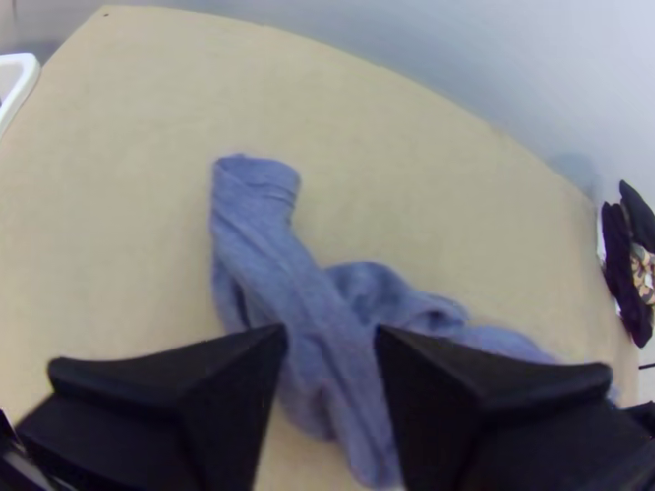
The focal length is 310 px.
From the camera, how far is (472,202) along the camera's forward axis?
0.325 m

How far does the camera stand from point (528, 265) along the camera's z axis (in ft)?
1.090

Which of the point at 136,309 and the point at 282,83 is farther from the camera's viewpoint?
the point at 282,83

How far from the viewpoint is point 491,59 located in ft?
1.373

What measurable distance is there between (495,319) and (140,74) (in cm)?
42.5

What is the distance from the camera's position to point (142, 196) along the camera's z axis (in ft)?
0.640

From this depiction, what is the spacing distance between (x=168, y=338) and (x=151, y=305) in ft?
0.080

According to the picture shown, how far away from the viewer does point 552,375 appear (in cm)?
4.5

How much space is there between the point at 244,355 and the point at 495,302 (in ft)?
0.967

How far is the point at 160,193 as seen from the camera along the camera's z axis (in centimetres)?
20.2

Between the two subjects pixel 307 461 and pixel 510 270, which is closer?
pixel 307 461

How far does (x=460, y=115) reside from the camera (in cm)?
38.8

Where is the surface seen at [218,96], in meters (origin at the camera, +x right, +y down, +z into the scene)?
(-0.098, -0.134, 0.248)

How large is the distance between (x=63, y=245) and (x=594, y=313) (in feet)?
2.276

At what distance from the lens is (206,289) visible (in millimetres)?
193

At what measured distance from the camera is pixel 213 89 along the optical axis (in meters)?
0.248

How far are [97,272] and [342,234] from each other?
184mm

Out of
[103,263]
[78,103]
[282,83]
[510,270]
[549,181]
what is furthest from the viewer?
[549,181]

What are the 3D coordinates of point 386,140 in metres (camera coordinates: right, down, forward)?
(0.060, -0.107, 0.304)

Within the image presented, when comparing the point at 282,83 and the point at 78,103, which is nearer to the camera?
the point at 78,103

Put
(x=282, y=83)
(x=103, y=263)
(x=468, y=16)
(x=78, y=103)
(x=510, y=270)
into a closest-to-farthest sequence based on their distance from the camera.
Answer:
(x=103, y=263)
(x=78, y=103)
(x=282, y=83)
(x=510, y=270)
(x=468, y=16)

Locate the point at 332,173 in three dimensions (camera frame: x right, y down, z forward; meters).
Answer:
(0.004, -0.062, 0.263)

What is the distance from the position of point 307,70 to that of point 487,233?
26.6 centimetres
